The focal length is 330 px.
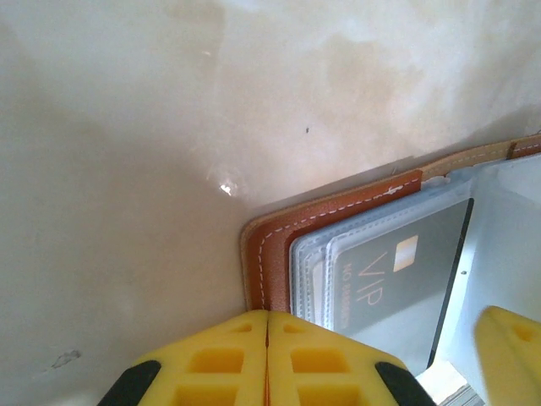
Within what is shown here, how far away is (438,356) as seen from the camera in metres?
0.141

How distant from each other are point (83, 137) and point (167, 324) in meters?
0.048

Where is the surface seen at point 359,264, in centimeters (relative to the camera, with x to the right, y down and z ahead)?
(2.6, 1.6, 9.1)

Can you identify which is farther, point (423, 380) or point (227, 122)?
point (423, 380)

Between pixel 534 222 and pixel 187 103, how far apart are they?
0.333 feet

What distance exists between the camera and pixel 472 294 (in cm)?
12.1

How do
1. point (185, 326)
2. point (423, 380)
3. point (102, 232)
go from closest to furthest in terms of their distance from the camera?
point (102, 232) → point (185, 326) → point (423, 380)

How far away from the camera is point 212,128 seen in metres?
0.065

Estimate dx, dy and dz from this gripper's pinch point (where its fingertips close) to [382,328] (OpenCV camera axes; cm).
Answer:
(3.8, 0.6, 1.6)

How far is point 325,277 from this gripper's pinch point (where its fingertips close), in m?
0.023

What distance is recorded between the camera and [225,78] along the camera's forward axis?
0.062m

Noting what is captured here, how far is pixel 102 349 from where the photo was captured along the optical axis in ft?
0.242

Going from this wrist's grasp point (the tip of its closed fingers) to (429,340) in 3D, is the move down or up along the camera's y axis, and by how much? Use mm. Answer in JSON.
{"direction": "down", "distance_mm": 19}

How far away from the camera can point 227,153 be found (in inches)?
2.70

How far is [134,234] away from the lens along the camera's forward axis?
0.217ft

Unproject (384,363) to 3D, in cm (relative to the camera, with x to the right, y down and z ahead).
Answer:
(2.3, 3.0, 6.3)

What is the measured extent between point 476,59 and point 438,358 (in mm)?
118

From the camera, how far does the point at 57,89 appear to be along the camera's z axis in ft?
0.164

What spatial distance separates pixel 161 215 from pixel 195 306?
0.091 feet

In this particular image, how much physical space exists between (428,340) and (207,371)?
9.8 cm

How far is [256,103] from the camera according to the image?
6.7 centimetres

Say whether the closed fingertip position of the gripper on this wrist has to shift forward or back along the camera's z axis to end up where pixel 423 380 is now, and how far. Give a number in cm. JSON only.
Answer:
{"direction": "forward", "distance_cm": 9.9}

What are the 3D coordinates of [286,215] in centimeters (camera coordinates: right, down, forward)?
(0.5, 0.2, 8.0)

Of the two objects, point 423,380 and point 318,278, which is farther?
point 423,380

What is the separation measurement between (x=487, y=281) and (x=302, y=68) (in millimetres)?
98

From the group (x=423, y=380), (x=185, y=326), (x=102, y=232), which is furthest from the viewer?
(x=423, y=380)
